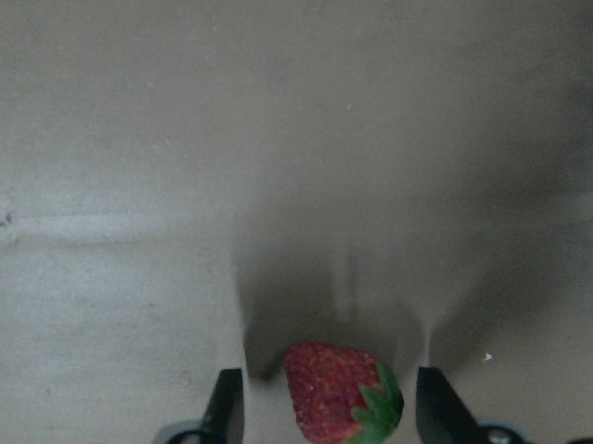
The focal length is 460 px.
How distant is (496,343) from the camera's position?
159 mm

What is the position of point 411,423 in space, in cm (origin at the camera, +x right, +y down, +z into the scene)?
(4.2, 7.4, 16.7)

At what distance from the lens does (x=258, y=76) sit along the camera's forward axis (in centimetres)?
13.4

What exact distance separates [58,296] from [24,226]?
25 millimetres

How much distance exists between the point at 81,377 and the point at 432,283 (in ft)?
0.406

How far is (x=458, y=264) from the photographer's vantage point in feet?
0.495

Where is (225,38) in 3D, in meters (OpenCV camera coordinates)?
(-0.020, -0.052, 0.131)

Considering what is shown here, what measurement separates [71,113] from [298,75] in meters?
0.068

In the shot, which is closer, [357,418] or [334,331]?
[357,418]

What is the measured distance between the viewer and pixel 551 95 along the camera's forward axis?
5.42 inches

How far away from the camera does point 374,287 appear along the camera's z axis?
0.152m

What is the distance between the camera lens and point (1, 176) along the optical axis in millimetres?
140

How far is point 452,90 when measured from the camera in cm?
13.7

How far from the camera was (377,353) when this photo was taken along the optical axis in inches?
6.26

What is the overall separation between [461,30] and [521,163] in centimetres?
4.4

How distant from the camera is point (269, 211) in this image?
0.474 feet

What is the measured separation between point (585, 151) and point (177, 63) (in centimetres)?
12.6

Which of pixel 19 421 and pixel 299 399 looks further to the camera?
pixel 19 421

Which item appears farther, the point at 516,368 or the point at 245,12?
the point at 516,368

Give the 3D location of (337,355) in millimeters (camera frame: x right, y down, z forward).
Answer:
(13, 41, 142)

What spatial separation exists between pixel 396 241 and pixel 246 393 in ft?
0.245
